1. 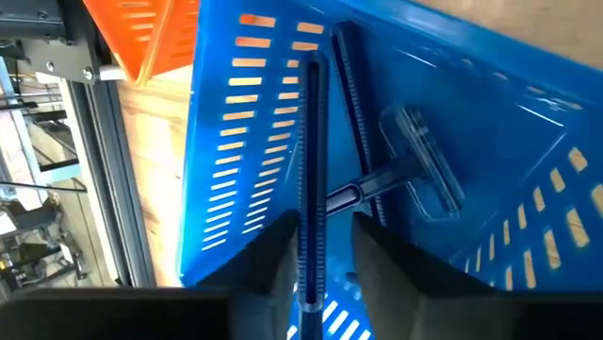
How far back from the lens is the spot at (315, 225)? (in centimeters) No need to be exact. ~8 centimeters
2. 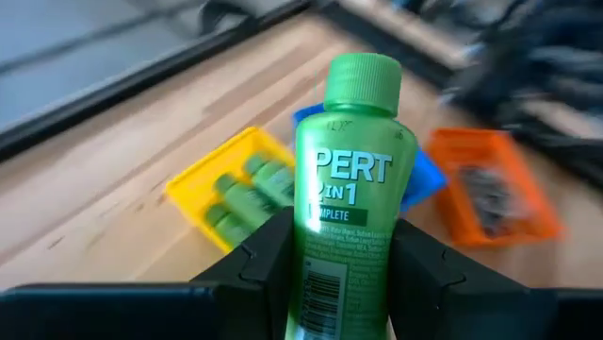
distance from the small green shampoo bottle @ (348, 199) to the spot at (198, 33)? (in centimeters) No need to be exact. ~45 centimeters
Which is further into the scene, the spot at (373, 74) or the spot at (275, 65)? The spot at (275, 65)
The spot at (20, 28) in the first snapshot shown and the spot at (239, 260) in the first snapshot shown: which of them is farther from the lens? The spot at (20, 28) in the first snapshot shown
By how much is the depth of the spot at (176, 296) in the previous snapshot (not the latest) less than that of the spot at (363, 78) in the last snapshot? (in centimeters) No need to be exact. 5 centimeters
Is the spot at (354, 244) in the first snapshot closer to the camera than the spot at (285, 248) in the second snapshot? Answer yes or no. No
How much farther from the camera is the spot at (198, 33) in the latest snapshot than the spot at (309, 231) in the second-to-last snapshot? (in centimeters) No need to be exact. 36 centimeters
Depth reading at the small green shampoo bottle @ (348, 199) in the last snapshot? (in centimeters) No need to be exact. ~8 centimeters
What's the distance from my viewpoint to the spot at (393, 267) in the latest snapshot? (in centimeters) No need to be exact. ~8 centimeters
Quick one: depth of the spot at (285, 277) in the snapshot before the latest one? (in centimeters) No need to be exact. ~6 centimeters
